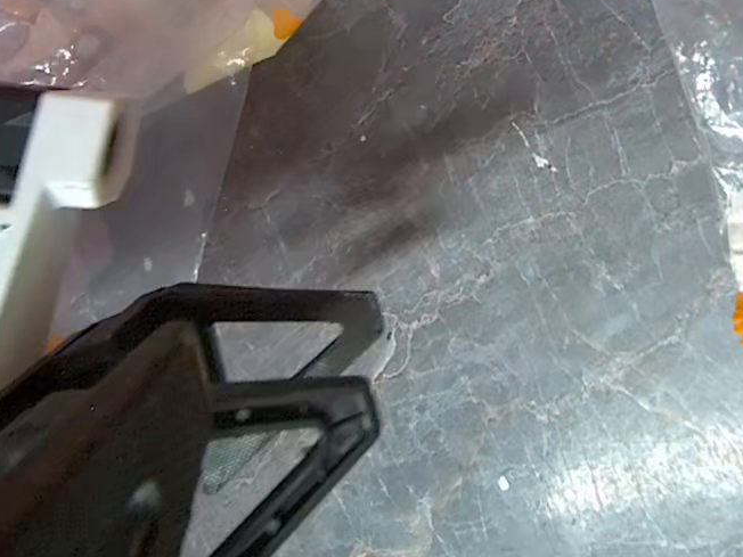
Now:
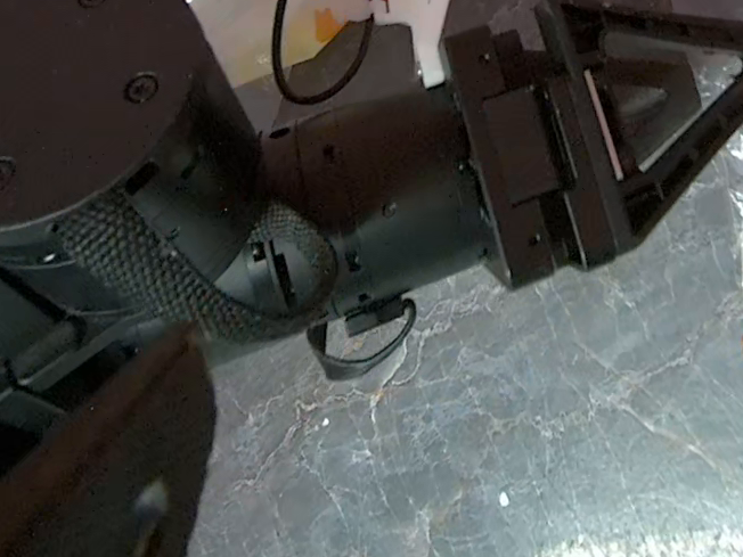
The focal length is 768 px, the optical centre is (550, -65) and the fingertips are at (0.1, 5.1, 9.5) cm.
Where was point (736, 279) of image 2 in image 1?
[724, 256]
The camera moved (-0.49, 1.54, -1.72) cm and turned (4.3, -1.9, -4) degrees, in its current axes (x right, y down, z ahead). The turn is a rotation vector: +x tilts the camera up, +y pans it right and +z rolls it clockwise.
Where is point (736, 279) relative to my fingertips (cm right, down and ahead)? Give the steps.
In image 1: (724, 256)
Lens distortion: small
Without the rotation = (724, 256) rotated by (-4.3, 1.9, 4) degrees = (732, 342)
Disparity in y = 342 - 279 = 63 px
Pixels from centre = 342 - (-65) = 407 px
Depth = (focal length × move down - pixels from centre × move ahead) / disparity = (768 × 1.54 - 407 × (-1.72)) / 63 = (1182.72 - (-700.04)) / 63 = 1882.76 / 63 = 29.9 cm
Right of the camera ≈ 7.2 cm
Down from the camera ≈ 12.5 cm
From the fingertips = (right, down, depth) - fingertips = (7.2, 12.5, 29.9) - (0.1, 5.1, 9.5) = (7.1, 7.4, 20.4) cm
Is that point where the fingertips would close? no
